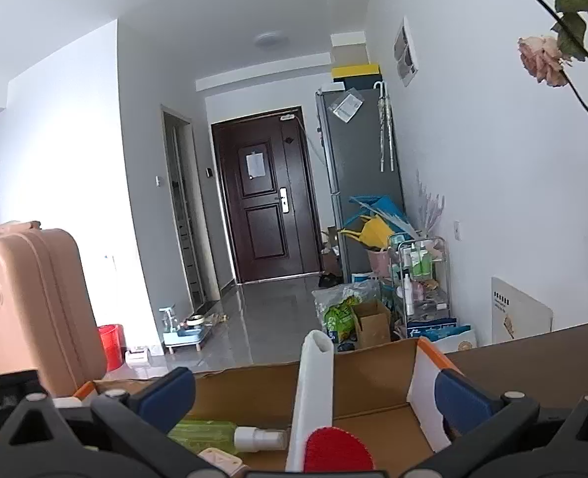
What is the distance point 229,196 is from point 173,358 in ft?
8.49

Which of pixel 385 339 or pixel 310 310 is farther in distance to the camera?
pixel 310 310

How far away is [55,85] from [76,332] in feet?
10.25

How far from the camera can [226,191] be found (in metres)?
4.73

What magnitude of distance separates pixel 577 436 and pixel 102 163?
9.721 feet

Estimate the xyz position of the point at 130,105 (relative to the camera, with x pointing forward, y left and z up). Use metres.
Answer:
(2.636, 1.319, 1.099)

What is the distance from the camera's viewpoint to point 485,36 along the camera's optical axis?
95.3 centimetres

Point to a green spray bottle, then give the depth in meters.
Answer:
(216, 435), 0.278 meters

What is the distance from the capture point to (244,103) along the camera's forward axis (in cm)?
453.4

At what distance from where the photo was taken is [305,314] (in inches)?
124.62

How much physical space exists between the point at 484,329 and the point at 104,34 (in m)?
3.31

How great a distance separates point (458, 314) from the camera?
1.68m

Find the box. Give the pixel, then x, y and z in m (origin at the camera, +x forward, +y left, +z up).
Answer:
(365, 383), at (0.312, -0.064, -0.130)

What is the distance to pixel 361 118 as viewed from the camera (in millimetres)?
2774

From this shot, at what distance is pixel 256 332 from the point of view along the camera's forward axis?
116.01 inches

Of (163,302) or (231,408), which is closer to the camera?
(231,408)

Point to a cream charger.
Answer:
[221, 459]

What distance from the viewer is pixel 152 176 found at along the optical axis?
2.99m

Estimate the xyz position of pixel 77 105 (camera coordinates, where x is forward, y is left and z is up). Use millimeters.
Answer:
(2483, 1751, 1130)

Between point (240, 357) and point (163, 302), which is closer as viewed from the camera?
point (240, 357)
